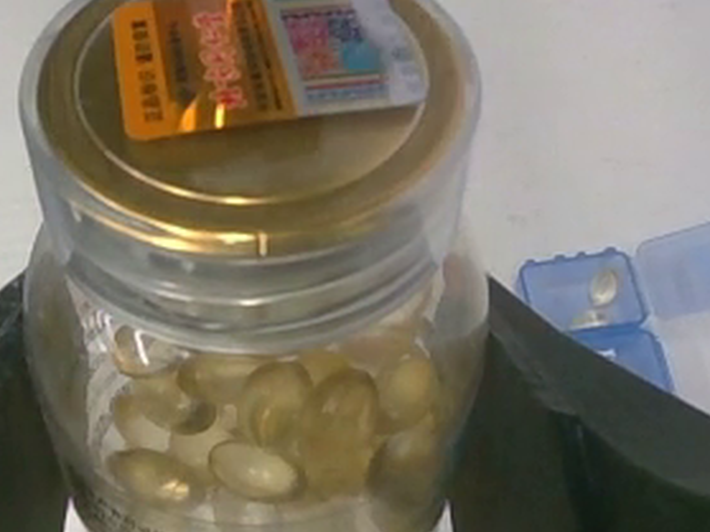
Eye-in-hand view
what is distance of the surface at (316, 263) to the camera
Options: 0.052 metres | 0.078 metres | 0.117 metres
0.078 metres
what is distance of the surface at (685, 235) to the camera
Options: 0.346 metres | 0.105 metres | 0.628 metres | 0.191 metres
0.346 metres
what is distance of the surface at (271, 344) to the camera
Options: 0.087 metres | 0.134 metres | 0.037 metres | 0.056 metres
0.087 metres
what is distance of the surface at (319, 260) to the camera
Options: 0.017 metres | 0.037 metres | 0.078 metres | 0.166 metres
0.078 metres
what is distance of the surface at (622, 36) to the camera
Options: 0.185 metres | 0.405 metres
0.405 metres
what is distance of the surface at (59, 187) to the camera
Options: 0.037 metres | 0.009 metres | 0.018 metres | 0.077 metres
0.077 metres
